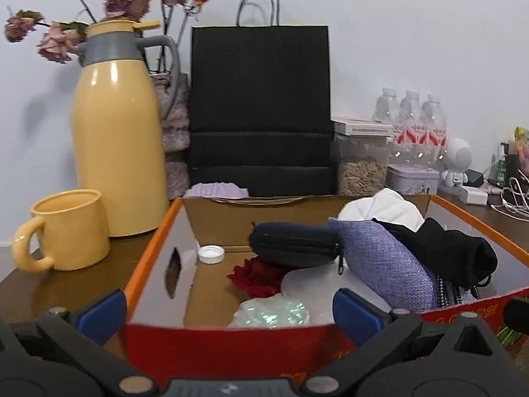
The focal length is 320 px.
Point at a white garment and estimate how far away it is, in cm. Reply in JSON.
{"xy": [387, 204], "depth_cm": 29.3}
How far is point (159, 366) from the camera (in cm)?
16.2
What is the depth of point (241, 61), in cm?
51.5
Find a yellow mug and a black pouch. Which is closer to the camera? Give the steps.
Yellow mug: pixel (67, 222), depth ~ 32.9 cm
Black pouch: pixel (280, 243), depth ~ 22.6 cm
Depths: 22.6 < 32.9
Closer: black pouch
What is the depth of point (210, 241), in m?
0.382
